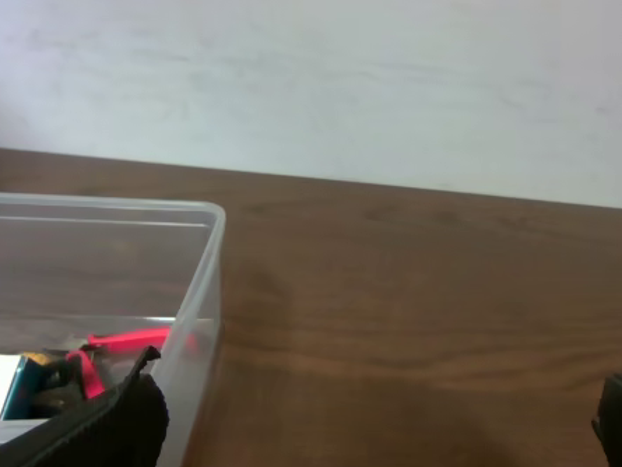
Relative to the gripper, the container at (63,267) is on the left.
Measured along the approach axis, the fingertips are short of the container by 22.3 cm.
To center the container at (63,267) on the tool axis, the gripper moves 23.4 cm left and 8.2 cm down.
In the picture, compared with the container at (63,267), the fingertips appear lower.
